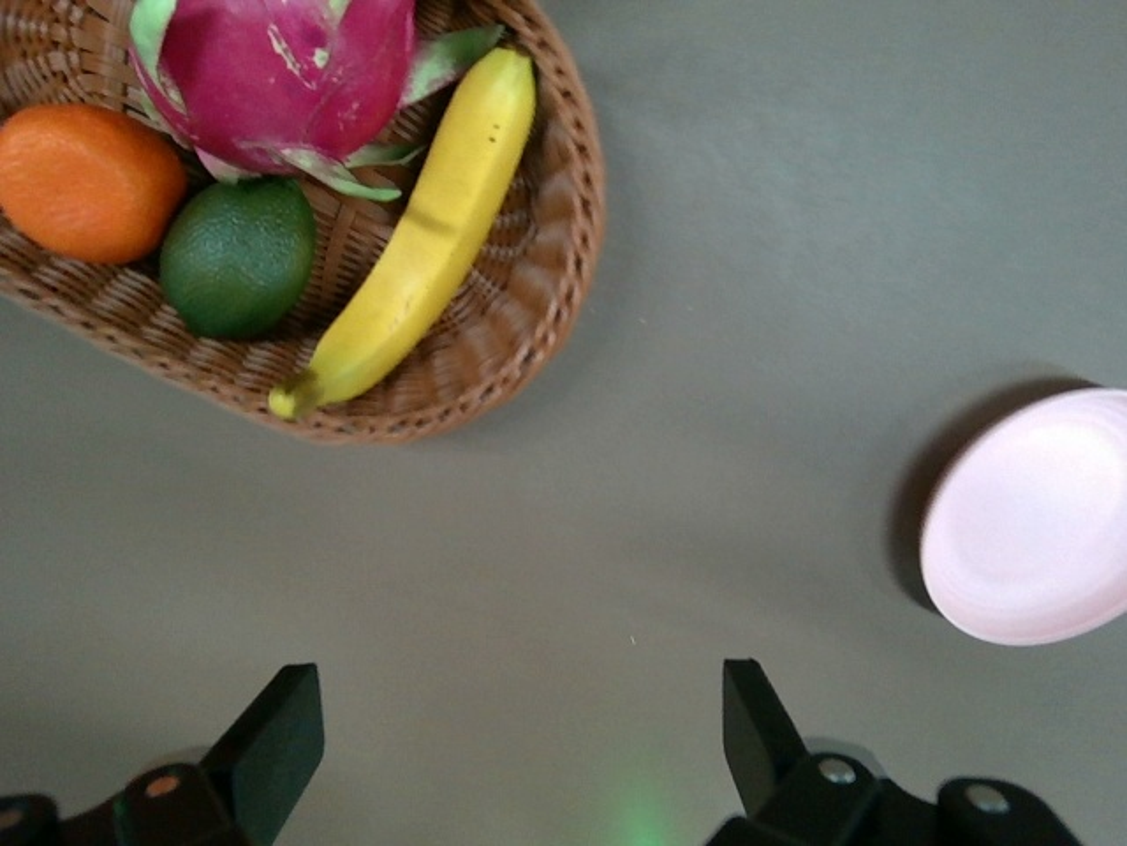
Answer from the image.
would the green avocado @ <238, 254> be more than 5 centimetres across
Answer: yes
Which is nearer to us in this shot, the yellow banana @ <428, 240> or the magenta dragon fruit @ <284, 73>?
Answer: the magenta dragon fruit
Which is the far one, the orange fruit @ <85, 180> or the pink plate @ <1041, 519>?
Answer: the pink plate
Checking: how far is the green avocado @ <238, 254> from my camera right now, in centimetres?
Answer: 31.1 centimetres
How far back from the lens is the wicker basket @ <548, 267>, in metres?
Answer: 0.343 metres
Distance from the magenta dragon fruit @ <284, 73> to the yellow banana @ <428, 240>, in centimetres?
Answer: 9.8 centimetres
